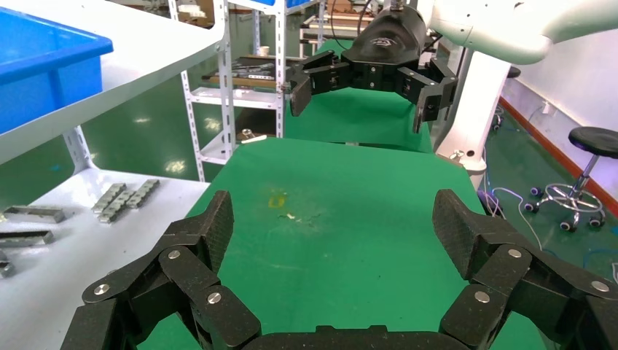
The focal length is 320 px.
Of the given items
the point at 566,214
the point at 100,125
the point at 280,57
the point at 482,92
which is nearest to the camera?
the point at 280,57

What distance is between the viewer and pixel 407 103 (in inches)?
52.79

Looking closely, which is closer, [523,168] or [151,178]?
[151,178]

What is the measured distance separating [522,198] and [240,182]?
7.850 feet

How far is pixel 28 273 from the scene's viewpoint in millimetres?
627

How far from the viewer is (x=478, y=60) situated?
1666 mm

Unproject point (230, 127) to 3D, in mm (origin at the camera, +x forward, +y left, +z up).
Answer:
(824, 205, 132)

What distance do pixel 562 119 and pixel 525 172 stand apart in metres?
0.715

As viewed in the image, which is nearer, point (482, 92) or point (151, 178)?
point (151, 178)

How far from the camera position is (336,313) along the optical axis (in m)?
0.458

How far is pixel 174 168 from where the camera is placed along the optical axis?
2.369m

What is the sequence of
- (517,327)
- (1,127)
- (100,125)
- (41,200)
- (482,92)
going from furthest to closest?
1. (100,125)
2. (482,92)
3. (41,200)
4. (517,327)
5. (1,127)

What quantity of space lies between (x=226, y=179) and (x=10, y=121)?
0.435 meters

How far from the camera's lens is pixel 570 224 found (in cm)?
208.5

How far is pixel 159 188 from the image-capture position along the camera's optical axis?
883 millimetres

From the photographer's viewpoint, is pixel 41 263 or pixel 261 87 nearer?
pixel 41 263

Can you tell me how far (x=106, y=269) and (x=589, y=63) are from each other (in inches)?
143.19

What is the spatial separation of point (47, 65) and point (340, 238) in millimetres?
477

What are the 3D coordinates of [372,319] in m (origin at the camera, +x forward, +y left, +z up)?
(0.454, -0.090, -0.201)

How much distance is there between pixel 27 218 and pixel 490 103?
200.3 cm

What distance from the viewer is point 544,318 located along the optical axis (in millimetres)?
100

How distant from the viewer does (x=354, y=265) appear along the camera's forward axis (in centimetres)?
53.4

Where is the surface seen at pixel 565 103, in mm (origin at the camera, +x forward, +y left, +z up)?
(2881, -2344, 696)
